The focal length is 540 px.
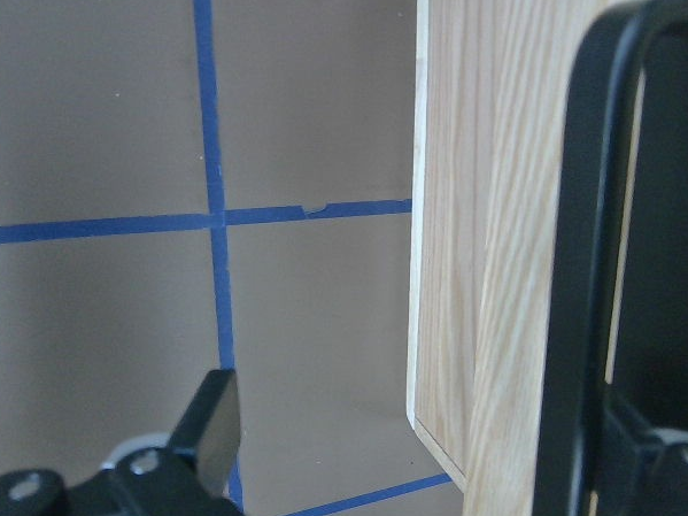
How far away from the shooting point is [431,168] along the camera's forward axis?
33.7 centimetres

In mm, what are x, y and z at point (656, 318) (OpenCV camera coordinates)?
(77, 15, 129)

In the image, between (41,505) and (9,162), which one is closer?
(41,505)

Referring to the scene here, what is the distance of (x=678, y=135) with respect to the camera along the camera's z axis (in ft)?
0.395

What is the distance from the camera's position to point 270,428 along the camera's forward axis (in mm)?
383

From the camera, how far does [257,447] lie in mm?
384

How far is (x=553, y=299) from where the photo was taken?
12.4 centimetres

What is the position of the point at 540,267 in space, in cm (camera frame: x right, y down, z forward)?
(8.5, 0.4, 23.0)

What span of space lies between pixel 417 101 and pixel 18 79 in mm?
226

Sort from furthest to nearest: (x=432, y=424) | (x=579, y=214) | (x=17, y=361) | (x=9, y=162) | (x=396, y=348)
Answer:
(x=396, y=348) → (x=432, y=424) → (x=17, y=361) → (x=9, y=162) → (x=579, y=214)

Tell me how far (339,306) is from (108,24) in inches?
8.53

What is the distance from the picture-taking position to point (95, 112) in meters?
0.293

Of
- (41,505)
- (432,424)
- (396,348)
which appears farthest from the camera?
(396,348)

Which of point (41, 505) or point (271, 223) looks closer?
point (41, 505)

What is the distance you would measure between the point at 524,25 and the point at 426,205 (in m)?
0.139

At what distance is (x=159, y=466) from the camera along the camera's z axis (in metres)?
0.101

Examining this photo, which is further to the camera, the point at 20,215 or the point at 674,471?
the point at 20,215

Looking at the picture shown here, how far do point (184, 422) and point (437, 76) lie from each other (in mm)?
263

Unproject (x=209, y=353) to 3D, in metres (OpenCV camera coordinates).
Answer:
(-0.087, 0.062, 0.352)

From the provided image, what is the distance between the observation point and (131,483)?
9.5cm

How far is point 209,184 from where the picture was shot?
32.2 cm

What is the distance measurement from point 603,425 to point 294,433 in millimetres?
303

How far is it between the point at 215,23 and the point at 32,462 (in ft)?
0.934
